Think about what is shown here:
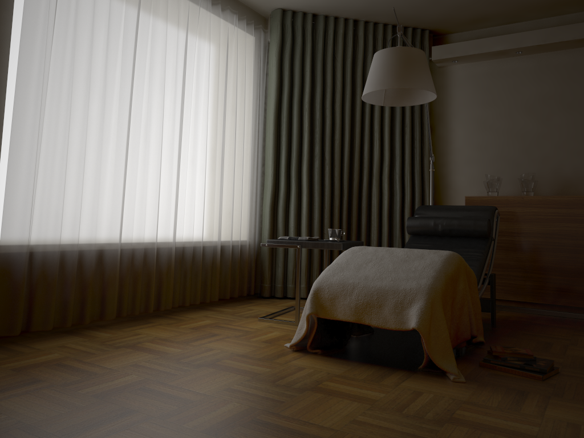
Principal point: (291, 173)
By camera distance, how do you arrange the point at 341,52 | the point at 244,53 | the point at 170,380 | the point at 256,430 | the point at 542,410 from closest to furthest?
the point at 256,430 < the point at 542,410 < the point at 170,380 < the point at 244,53 < the point at 341,52

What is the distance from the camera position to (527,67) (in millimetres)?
4430

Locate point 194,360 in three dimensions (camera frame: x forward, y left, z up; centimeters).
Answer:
(228, 44, -84)

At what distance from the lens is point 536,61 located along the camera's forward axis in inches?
173

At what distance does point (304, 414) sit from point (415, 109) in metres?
3.44

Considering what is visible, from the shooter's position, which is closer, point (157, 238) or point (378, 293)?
point (378, 293)

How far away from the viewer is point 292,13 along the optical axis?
4.38 m

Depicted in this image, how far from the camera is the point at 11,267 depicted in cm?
248

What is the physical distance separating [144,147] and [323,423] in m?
2.14

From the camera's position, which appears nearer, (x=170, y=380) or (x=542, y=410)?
(x=542, y=410)

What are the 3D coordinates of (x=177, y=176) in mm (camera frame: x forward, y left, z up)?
(3434, 779, -19)

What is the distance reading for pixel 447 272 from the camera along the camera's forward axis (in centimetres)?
238

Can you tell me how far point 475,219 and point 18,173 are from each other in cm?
277

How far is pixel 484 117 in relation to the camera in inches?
180

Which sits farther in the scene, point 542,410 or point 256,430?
point 542,410

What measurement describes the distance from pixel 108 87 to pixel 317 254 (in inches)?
85.0

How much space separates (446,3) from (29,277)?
3.62 metres

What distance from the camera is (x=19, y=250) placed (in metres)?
2.49

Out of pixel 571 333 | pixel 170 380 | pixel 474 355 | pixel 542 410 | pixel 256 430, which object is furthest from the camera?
pixel 571 333

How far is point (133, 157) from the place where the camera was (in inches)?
123

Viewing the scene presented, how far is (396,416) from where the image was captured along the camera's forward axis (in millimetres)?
1681

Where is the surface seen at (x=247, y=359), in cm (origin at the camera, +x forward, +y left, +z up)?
(233, 21, -86)

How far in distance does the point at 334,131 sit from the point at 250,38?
1069 mm
